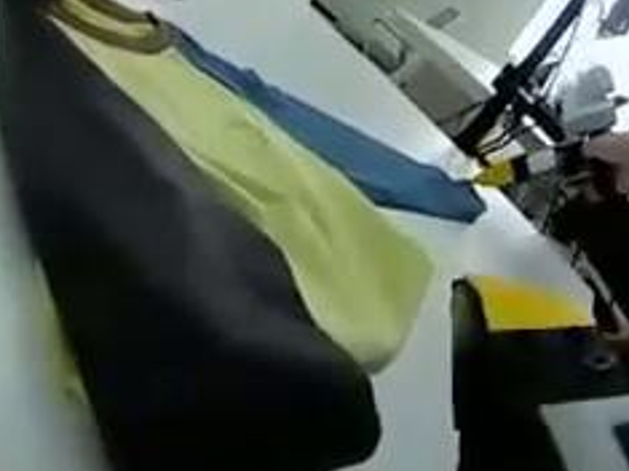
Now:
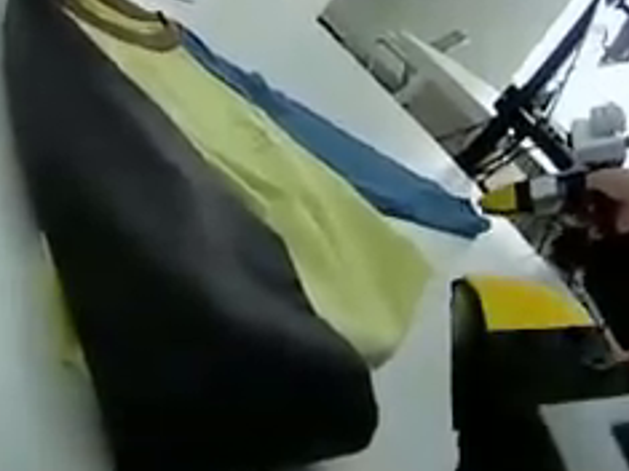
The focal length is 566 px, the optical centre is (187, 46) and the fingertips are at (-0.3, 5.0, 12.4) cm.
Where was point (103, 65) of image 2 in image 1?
[92, 76]
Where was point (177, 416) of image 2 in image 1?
[173, 431]
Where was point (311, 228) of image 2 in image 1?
[310, 232]
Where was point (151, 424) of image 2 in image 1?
[148, 441]
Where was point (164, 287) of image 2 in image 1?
[157, 303]
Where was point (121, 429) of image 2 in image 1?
[120, 449]
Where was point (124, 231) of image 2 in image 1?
[116, 245]
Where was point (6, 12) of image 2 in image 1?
out of view
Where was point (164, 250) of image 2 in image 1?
[156, 265]
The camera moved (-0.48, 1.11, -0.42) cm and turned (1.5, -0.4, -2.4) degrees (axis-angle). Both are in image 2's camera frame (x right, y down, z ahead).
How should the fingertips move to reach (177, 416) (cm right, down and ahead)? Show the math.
Same point in image 1: (173, 431)
Lens distortion: too large to triangulate
Estimated depth ≈ 14.9 cm
Right of the camera ≈ -0.3 cm
Down from the camera ≈ 11.5 cm
Offset = (right, down, depth) − fingertips = (-0.3, 11.5, 14.9) − (-0.3, 5.0, 12.4) = (0.0, 6.5, 2.5) cm
Would the fingertips close on that exact spot? no
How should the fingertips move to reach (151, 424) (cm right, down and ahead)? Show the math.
Same point in image 1: (148, 441)
Lens distortion: too large to triangulate
Estimated depth ≈ 14.5 cm
Right of the camera ≈ -1.1 cm
Down from the camera ≈ 11.6 cm
Offset = (right, down, depth) − fingertips = (-1.1, 11.6, 14.5) − (-0.3, 5.0, 12.4) = (-0.8, 6.6, 2.1) cm
Would the fingertips close on that exact spot? no
